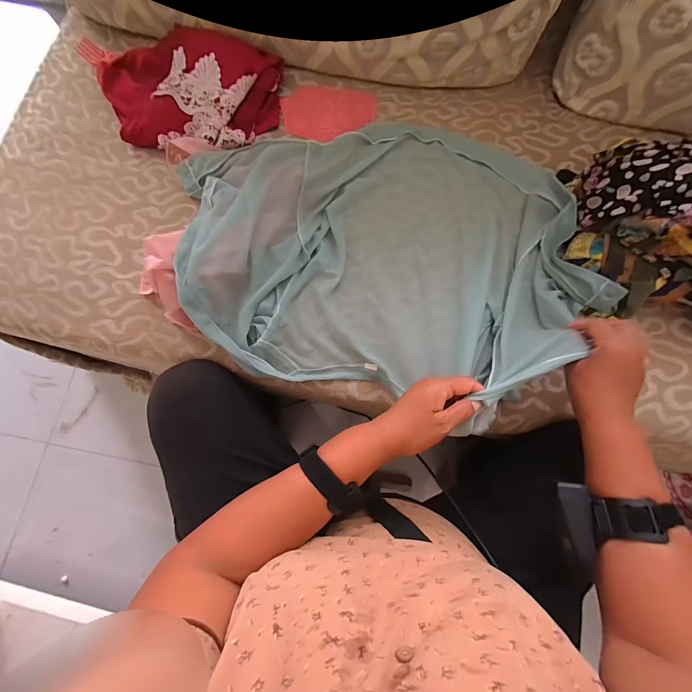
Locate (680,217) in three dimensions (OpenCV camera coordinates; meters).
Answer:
(0.419, -0.161, 0.384)

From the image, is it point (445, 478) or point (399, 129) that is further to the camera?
point (445, 478)

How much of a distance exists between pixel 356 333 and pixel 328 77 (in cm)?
50.3

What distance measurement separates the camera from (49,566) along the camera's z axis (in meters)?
0.88

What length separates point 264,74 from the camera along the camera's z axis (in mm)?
516

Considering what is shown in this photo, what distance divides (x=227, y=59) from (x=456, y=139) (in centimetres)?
40.6

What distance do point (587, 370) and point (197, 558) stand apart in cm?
45.3

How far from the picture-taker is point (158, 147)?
1.732 ft

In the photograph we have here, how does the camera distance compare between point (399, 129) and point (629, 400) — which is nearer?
point (629, 400)

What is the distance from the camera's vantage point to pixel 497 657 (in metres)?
0.20

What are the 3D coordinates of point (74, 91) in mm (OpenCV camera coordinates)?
(-508, -476, 571)

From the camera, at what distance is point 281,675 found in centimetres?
17.6

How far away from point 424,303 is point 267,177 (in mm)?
301

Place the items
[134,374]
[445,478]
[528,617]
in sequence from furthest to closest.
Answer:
[134,374] > [445,478] > [528,617]

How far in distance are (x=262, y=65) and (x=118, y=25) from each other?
315 mm

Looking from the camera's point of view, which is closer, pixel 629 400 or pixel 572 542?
pixel 572 542

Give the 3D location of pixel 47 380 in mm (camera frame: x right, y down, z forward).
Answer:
(-1023, 120, 1047)

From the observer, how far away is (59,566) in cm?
88.3

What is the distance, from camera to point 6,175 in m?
0.56

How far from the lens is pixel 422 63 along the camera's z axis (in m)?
0.53

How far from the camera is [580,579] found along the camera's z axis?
1.030ft

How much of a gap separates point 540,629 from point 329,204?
554mm

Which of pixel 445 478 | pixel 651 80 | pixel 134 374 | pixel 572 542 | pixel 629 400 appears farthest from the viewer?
pixel 134 374
